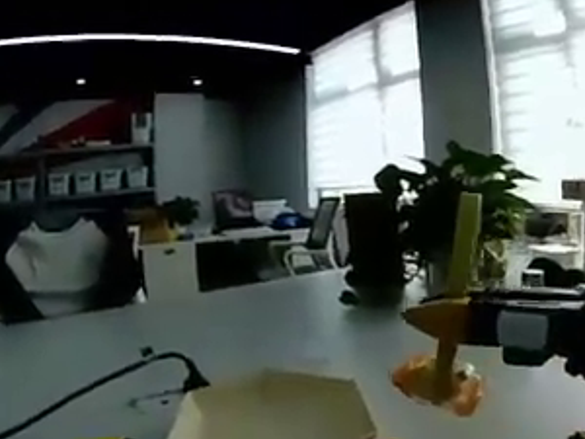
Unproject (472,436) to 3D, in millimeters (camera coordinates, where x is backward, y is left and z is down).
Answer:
(-334, -173, 213)

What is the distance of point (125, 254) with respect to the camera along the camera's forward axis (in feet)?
3.624

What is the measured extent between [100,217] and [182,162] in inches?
158.03

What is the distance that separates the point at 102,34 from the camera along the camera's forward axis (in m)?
2.978

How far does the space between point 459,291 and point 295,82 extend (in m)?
4.554

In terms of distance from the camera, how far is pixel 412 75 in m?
3.054

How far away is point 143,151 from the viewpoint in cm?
475.0

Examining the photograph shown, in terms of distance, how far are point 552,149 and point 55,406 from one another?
255.0 cm

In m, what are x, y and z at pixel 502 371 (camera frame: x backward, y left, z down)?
(-0.467, -0.276, 0.201)

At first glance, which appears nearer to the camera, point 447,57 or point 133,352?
point 133,352

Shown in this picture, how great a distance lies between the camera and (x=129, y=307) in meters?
0.990

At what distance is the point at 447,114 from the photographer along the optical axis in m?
2.692

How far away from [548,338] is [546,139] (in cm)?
241.7

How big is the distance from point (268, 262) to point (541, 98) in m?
2.265

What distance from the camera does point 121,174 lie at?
459.8cm

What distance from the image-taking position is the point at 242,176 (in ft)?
17.693

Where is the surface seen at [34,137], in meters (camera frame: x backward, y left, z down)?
(-4.237, 3.193, -1.060)

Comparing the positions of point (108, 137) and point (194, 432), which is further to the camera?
point (108, 137)

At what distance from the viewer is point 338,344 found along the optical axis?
647 millimetres

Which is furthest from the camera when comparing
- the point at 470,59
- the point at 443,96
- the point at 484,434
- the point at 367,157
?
the point at 367,157

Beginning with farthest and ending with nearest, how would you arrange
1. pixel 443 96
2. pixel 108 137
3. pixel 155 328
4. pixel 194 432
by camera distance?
pixel 108 137 > pixel 443 96 > pixel 155 328 > pixel 194 432

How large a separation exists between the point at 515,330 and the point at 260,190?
5.120 meters

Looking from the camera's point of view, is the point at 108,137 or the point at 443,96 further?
the point at 108,137
